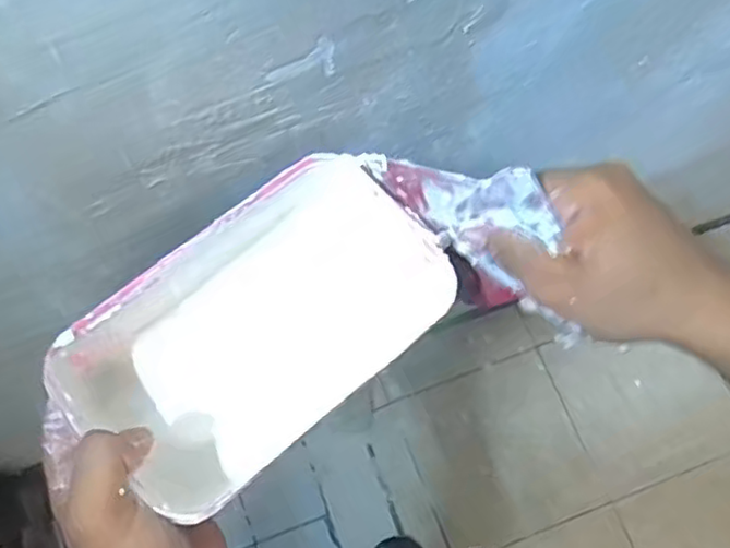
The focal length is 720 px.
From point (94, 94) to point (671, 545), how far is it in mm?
1227

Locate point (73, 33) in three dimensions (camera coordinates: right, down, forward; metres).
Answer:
(-0.136, -0.112, 0.331)

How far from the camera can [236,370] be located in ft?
1.303

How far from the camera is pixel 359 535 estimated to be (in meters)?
1.244

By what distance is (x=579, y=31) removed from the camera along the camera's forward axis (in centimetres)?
52.7

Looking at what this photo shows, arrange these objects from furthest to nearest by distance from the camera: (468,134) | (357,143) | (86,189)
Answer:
(468,134)
(357,143)
(86,189)

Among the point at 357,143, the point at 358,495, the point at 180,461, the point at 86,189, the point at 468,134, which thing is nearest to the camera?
the point at 180,461

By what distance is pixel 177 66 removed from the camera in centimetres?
38.7

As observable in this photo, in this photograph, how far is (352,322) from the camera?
390mm

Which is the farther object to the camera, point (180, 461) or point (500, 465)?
point (500, 465)

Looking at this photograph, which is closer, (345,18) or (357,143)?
(345,18)

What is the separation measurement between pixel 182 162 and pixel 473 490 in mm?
1008

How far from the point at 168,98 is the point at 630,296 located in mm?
269

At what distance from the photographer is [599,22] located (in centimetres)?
52.9

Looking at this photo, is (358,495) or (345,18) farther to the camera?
(358,495)

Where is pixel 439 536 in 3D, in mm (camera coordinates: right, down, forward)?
(128, 457, 1270)

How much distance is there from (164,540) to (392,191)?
0.657 feet

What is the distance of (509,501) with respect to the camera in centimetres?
131.1

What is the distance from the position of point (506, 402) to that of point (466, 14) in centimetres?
99.9

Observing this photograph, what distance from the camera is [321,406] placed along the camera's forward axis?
1.169ft

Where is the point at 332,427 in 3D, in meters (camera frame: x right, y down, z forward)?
(-0.059, 0.272, 1.286)

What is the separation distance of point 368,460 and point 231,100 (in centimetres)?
96.4

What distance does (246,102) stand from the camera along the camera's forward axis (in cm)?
44.2
